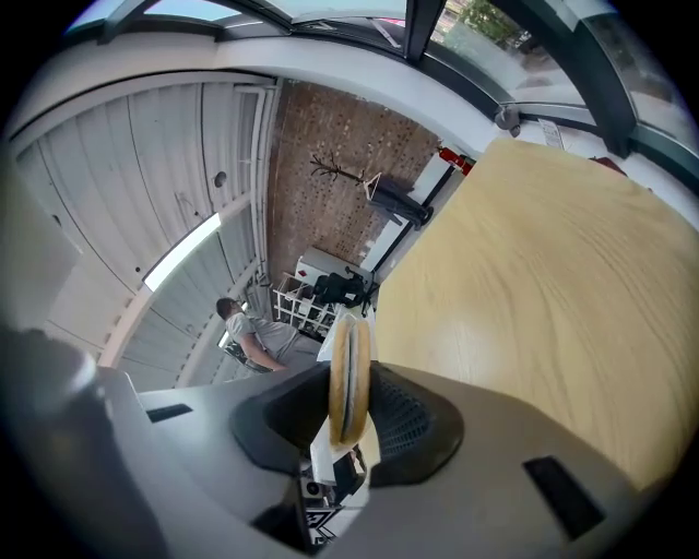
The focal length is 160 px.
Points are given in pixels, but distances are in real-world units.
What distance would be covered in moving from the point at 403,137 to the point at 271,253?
3.590 m

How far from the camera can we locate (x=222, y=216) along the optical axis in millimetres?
2031

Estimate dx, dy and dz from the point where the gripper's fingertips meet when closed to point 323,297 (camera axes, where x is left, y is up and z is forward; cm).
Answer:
(39.8, -17.1, 226.2)

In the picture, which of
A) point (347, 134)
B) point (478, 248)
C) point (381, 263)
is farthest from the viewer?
point (381, 263)

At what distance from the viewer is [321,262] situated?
10.323ft

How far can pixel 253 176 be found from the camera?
1986mm

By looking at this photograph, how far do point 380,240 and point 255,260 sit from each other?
3258 mm

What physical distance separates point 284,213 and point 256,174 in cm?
94.6

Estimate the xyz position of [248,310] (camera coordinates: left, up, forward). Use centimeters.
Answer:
(299.3, -82.6, 430.8)

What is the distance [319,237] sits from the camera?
3.174 metres

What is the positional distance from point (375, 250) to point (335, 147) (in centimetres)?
186.8

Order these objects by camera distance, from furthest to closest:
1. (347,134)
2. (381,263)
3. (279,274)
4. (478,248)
(279,274) → (381,263) → (347,134) → (478,248)

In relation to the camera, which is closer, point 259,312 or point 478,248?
point 478,248

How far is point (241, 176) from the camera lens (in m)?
2.160

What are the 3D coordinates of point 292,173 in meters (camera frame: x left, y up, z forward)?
(0.951, 1.746, 2.277)

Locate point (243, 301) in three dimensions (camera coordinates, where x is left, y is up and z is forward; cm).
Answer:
(296.1, -53.8, 401.9)

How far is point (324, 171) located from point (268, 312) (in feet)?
15.057

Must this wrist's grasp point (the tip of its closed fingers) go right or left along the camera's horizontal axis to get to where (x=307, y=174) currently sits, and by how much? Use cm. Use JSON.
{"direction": "left", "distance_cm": 68.1}

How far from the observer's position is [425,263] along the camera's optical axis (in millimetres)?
391

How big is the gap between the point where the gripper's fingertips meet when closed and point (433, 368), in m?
0.202

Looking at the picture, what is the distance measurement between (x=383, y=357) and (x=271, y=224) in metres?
3.543

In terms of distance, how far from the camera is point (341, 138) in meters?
1.783

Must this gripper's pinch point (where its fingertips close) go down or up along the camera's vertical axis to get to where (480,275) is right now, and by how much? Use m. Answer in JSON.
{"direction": "up", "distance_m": 0.063}

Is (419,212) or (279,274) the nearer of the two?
(419,212)

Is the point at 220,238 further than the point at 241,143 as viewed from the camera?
Yes

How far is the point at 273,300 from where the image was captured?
16.229 ft

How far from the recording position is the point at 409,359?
295 millimetres
